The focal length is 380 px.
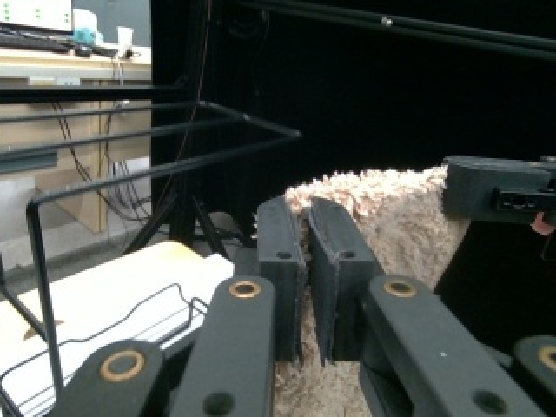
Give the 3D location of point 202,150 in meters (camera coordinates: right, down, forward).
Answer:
(-0.289, -0.222, 1.427)

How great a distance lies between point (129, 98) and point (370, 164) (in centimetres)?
78.3

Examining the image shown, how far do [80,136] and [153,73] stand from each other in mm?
423

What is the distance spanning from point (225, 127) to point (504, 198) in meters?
1.347

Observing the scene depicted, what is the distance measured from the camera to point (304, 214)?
0.343 ft

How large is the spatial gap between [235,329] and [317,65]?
126.6 cm

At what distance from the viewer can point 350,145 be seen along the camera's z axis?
1227 millimetres

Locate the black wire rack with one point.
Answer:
(89, 252)

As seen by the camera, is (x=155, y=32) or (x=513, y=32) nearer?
(x=513, y=32)

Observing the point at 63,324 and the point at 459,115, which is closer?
the point at 63,324

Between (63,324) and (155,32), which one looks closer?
(63,324)

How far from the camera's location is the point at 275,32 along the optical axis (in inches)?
50.37

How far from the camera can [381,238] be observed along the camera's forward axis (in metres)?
0.154

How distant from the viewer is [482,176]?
16.3 cm

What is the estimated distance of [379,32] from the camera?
1.067 meters

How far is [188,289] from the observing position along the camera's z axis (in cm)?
50.9

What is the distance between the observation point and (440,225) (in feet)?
0.561

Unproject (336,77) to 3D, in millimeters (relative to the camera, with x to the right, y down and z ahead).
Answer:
(181, -412, 1192)
